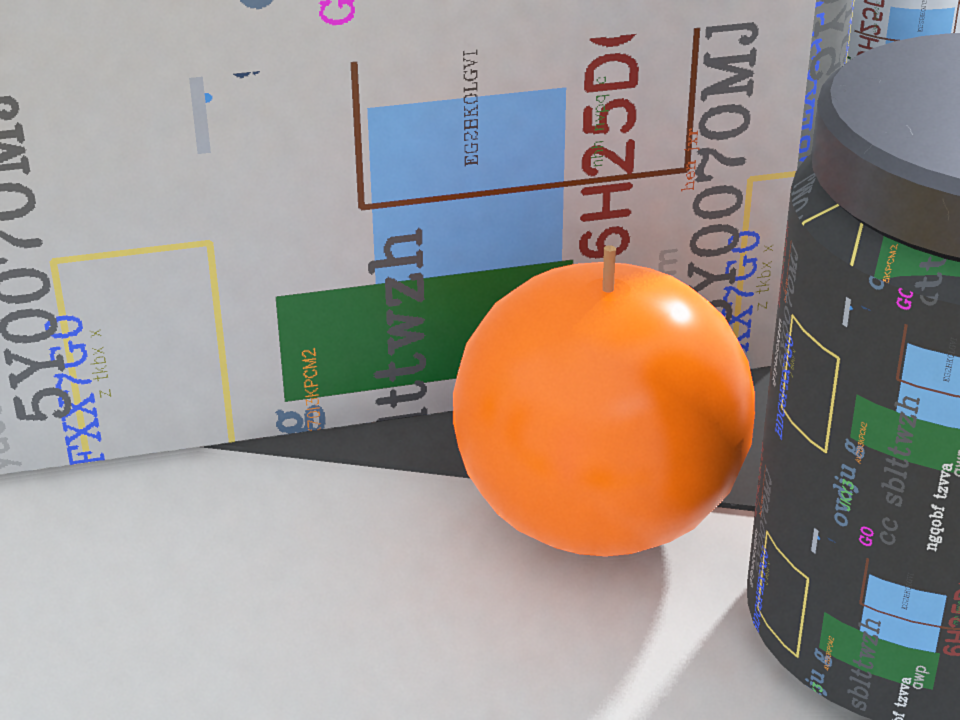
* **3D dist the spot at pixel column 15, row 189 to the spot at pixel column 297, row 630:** 11.5 cm
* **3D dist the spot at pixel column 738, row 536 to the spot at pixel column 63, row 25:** 18.9 cm
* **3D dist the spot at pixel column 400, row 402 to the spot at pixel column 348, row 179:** 6.5 cm
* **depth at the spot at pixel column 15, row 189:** 36.1 cm
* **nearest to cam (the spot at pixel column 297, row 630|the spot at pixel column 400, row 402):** The spot at pixel column 297, row 630
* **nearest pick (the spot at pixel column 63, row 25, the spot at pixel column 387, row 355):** The spot at pixel column 63, row 25
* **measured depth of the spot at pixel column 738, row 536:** 38.3 cm
